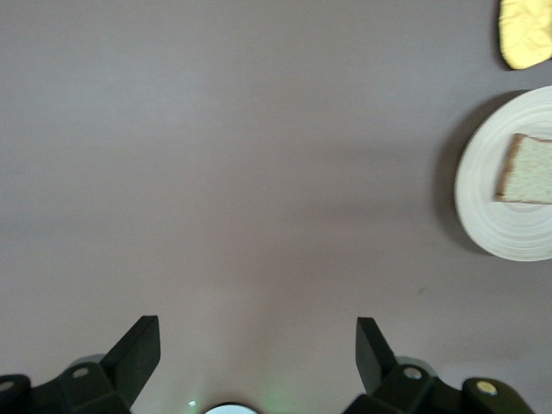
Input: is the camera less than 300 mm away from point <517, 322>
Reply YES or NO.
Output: NO.
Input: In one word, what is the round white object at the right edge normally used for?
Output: Serving
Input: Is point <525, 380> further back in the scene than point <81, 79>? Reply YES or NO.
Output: YES.
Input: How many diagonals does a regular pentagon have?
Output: Five diagonals
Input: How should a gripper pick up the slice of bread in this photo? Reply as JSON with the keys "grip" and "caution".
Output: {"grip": "hold it lightly by the crust edges", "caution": "squeezing hard may crush or tear it"}
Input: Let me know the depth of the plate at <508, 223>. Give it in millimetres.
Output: ~599 mm.
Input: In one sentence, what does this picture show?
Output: A robot gripper's two black fingers reach over a plain grey surface, with a slice of bread on a white plate at the right and part of a yellow object in the top right corner.
